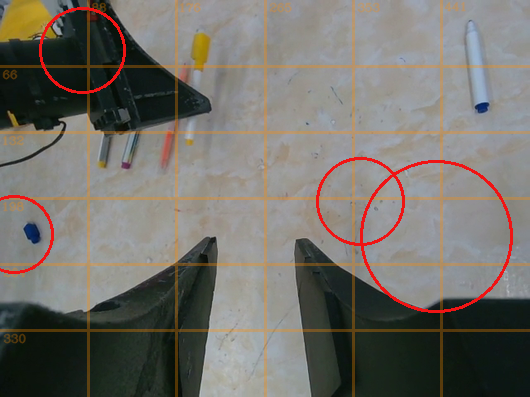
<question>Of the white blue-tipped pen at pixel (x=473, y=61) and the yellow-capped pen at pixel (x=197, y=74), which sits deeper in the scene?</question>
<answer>The yellow-capped pen.</answer>
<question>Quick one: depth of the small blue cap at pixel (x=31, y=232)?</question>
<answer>46.7 centimeters.</answer>
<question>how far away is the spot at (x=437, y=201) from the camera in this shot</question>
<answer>25.8 centimeters.</answer>
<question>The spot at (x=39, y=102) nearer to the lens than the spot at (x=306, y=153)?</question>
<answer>Yes.</answer>
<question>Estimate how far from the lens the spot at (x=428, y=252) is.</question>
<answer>25.3 centimeters.</answer>
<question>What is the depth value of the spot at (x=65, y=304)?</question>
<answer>42.0 centimeters.</answer>
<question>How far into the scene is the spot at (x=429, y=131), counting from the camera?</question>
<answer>27.3 centimeters.</answer>
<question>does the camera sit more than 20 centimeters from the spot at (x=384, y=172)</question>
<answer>Yes.</answer>
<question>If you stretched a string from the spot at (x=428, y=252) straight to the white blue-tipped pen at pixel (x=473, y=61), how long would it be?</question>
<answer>16.2 centimeters.</answer>
